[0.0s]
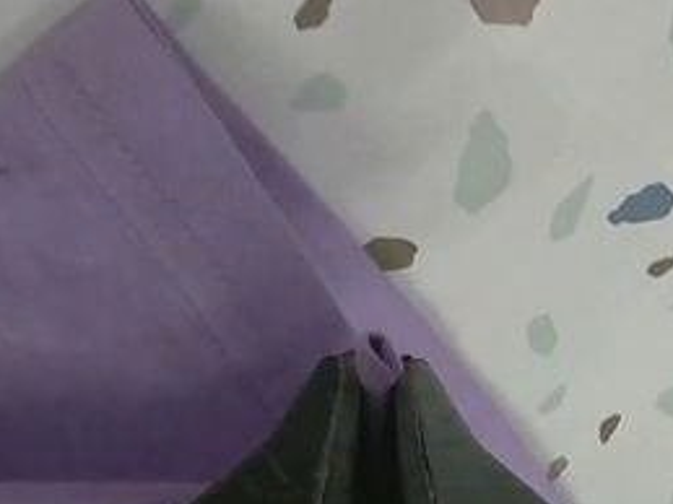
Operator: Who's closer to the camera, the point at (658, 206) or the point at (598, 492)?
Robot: point at (658, 206)
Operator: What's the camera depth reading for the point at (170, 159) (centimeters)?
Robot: 16.3
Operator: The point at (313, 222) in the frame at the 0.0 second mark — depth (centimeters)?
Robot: 18.5
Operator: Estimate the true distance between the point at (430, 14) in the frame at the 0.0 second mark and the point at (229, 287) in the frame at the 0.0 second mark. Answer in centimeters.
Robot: 5.8
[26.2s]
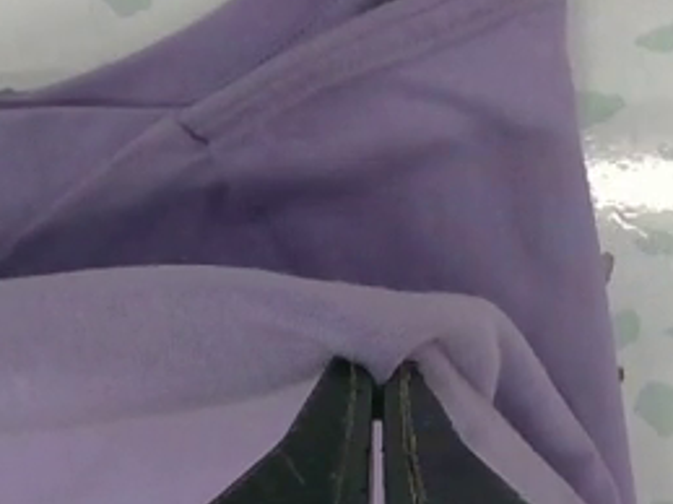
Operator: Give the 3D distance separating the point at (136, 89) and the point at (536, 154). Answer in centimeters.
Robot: 9.8
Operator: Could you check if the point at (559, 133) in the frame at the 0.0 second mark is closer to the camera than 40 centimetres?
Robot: Yes.
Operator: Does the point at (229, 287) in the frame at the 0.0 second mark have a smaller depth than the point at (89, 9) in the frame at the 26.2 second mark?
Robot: Yes.
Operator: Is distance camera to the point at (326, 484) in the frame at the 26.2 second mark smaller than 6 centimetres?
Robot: No.
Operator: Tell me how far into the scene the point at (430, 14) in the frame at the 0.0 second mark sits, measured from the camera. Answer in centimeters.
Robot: 17.5
